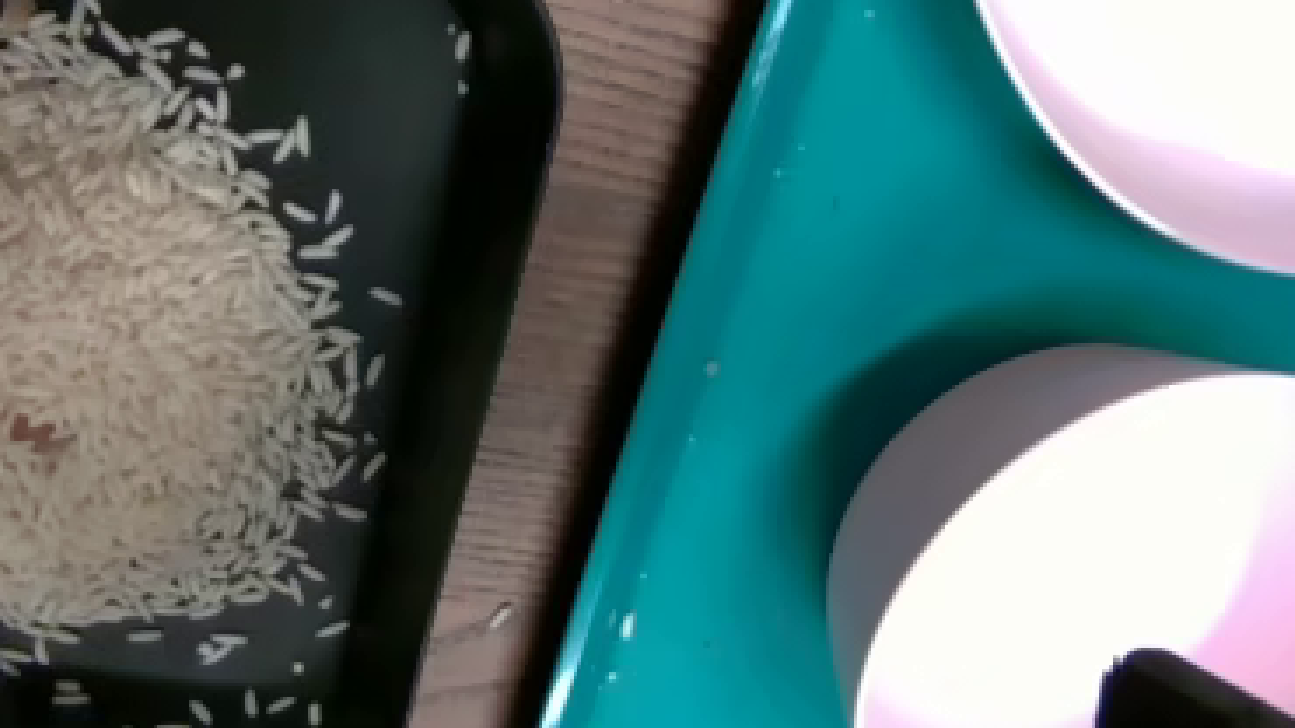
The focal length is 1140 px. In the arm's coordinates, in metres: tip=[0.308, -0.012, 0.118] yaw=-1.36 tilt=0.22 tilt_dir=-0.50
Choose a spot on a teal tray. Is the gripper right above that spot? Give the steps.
Teal tray: at (908, 253)
Going straight down, the gripper lands at: (467, 329)
Offset right in the image ≈ 0.088 m
Offset up in the image ≈ 0.004 m
Image right, in the arm's axes = (cos(yaw), sin(yaw)) = (cos(-1.36), sin(-1.36)) = (0.209, -0.978)
Image up, in the arm's axes = (-sin(yaw), cos(yaw)) = (0.978, 0.209)
Move = offset right * image right + offset up * image up = 0.088 * (0.209, -0.978) + 0.004 * (0.978, 0.209) = (0.022, -0.085) m
New position = tip + move = (0.308, -0.012) + (0.022, -0.085) = (0.330, -0.097) m
Distance to move = sqrt(0.022^2 + (-0.085)^2) = 0.088 m
Lined up (within 0.02 m)? 0.088 >= 0.02, so no
